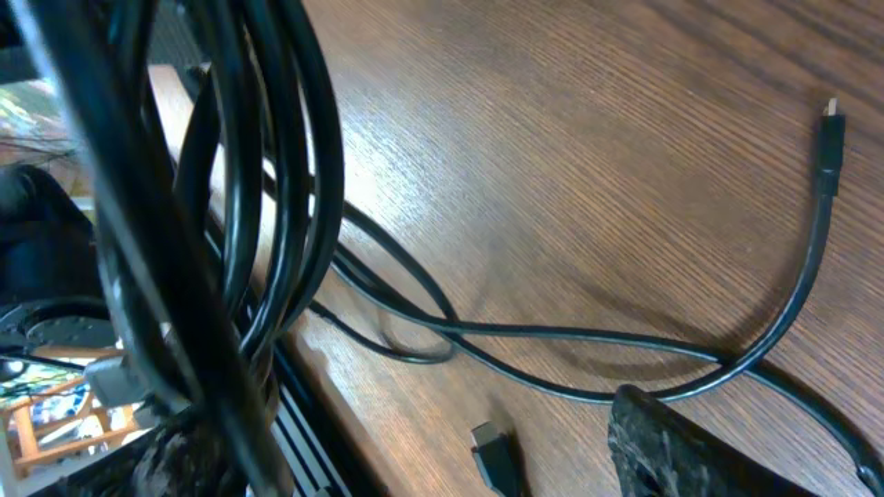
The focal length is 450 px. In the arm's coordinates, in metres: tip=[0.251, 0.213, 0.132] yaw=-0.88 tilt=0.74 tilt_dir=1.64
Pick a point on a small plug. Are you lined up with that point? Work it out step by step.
Small plug: pixel (495, 461)
Spot straight below the gripper: (621, 316)
Gap right in the image: about -0.062 m
Gap up in the image: about -0.086 m
Image right, in the arm's axes = (cos(yaw), sin(yaw)) = (cos(-0.88), sin(-0.88)) = (0.637, -0.771)
Image up, in the arm's axes = (-sin(yaw), cos(yaw)) = (0.771, 0.637)
Move = gap right * image right + gap up * image up = -0.062 * (0.637, -0.771) + (-0.086) * (0.771, 0.637) = (-0.106, -0.007) m
New position = tip + move = (0.251, 0.213) + (-0.106, -0.007) = (0.145, 0.206) m
Length of the move = sqrt((-0.106)^2 + (-0.007)^2) = 0.106 m
Lined up (within 0.02 m)? 0.106 >= 0.02, so no
